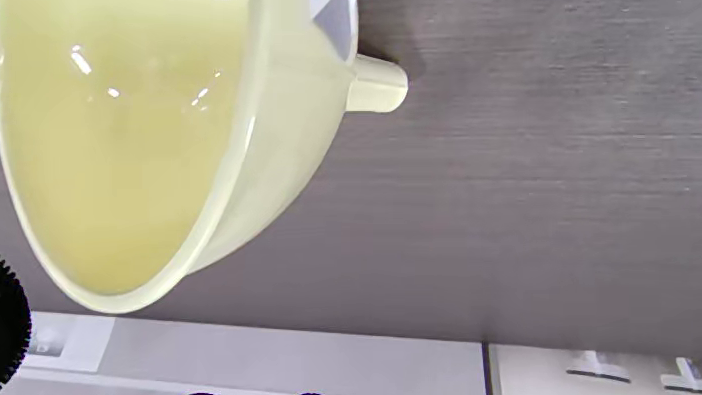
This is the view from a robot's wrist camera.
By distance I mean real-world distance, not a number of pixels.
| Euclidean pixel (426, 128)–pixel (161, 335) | 12.7 inches. |
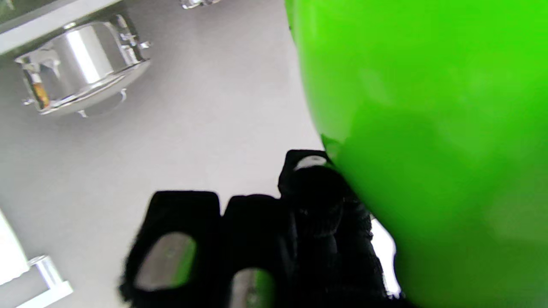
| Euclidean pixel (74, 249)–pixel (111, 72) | 9.5 inches. |
